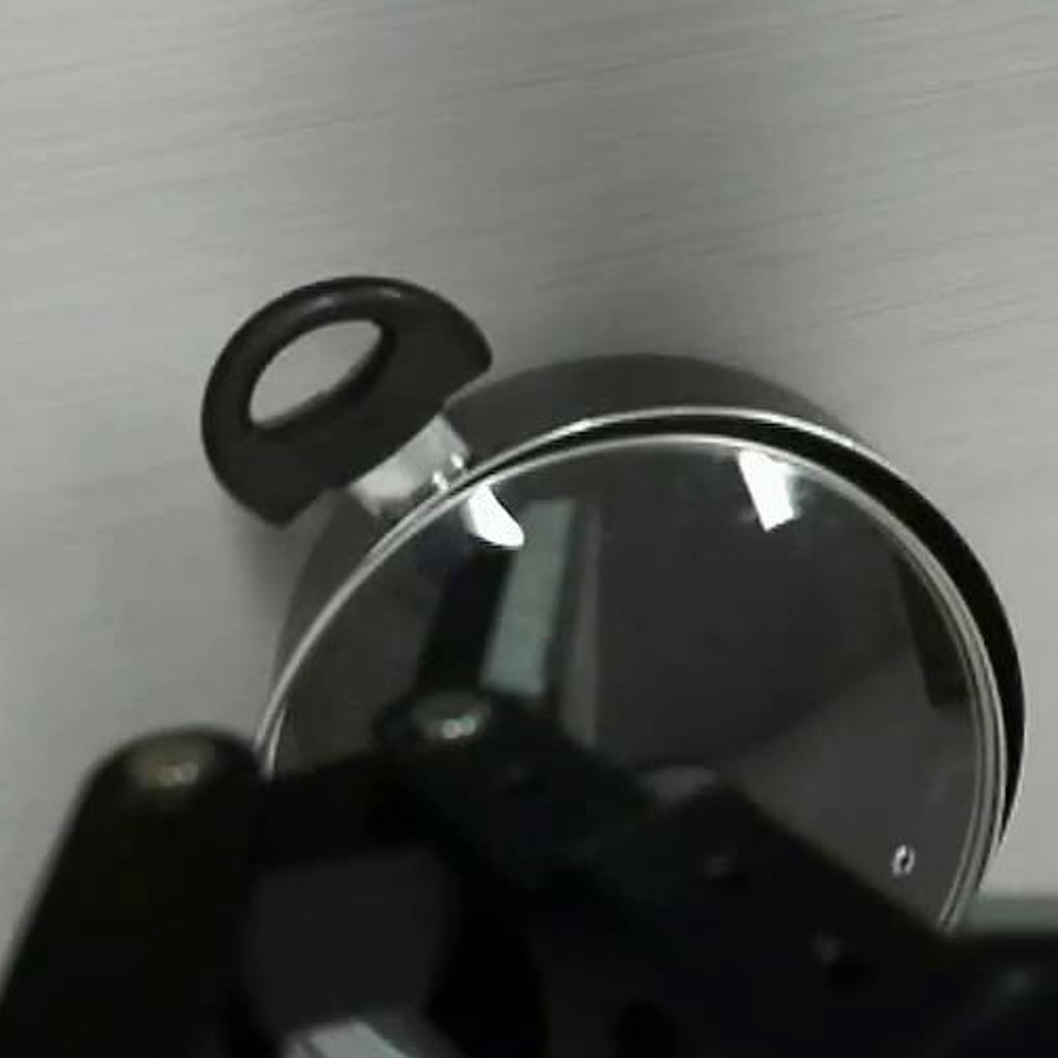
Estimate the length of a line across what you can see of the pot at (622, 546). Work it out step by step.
Real span ~ 25.1 cm
Edge pixels: (236, 501), (1018, 683)
Span in pixels = sqrt((1018 - 236)**2 + (683 - 501)**2) = 803 px
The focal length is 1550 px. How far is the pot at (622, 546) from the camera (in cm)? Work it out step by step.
Distance from the camera = focal length * real span / span in pixels = 1550 * 25.1 / 803 = 48.4 cm
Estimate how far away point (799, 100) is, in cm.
55.6
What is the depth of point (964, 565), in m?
0.485
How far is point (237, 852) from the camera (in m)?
0.099
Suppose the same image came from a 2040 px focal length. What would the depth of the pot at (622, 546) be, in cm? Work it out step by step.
Distance from the camera = focal length * real span / span in pixels = 2040 * 25.1 / 803 = 63.8 cm
